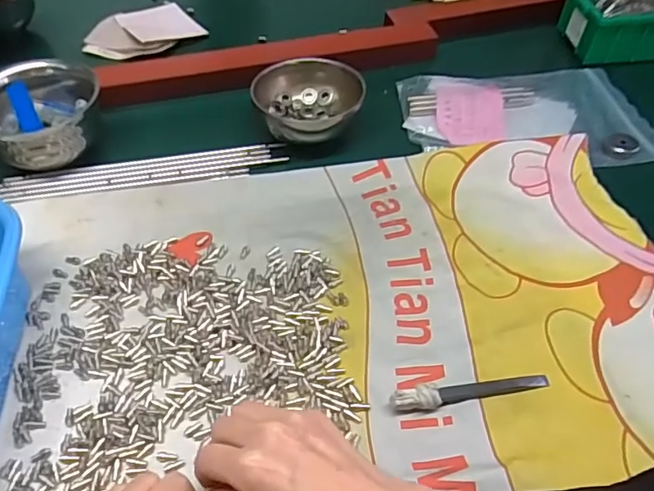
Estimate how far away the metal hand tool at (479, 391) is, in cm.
34.7
